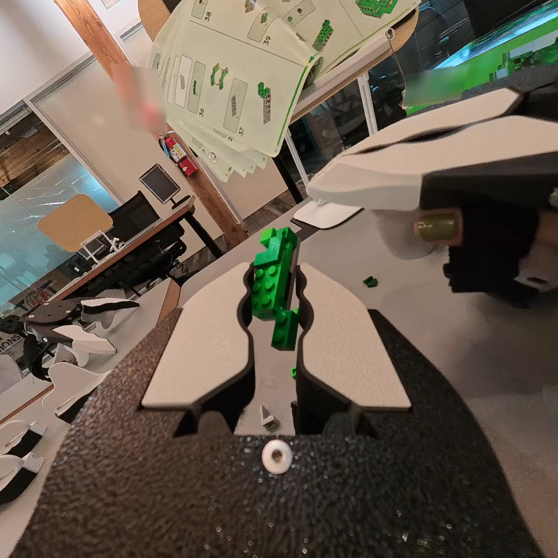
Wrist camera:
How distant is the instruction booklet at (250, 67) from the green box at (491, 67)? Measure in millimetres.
Looks like 364 mm.
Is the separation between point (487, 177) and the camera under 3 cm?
no
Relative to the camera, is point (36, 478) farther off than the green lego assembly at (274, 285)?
yes
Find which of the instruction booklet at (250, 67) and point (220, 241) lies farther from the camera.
Looks like point (220, 241).
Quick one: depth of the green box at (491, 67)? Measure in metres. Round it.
It's about 0.38 m away.
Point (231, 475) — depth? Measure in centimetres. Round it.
5 cm from the camera.
